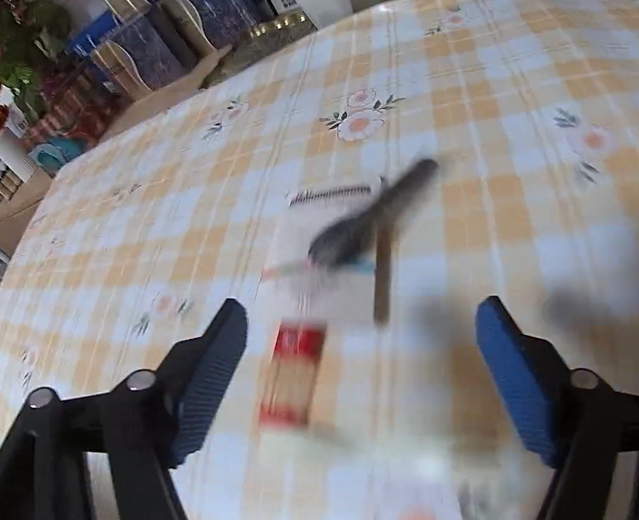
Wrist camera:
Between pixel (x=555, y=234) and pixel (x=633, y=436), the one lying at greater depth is pixel (x=555, y=234).
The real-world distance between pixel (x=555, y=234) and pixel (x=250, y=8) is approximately 26.8 in.
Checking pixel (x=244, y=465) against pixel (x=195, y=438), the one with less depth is pixel (x=195, y=438).
